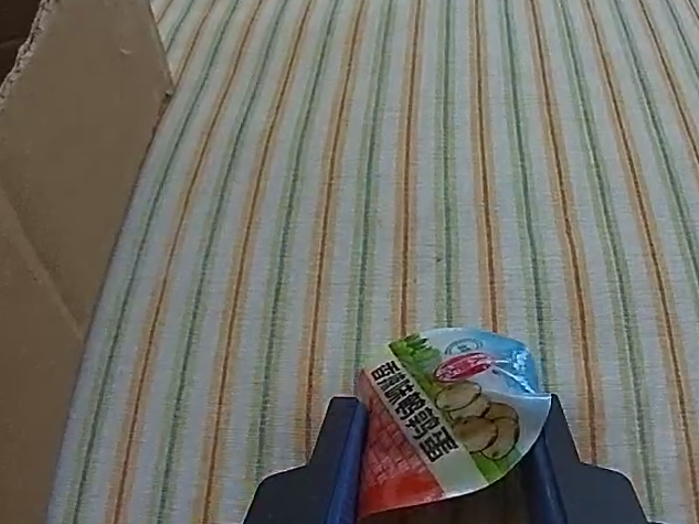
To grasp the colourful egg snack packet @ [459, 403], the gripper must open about 31 mm.
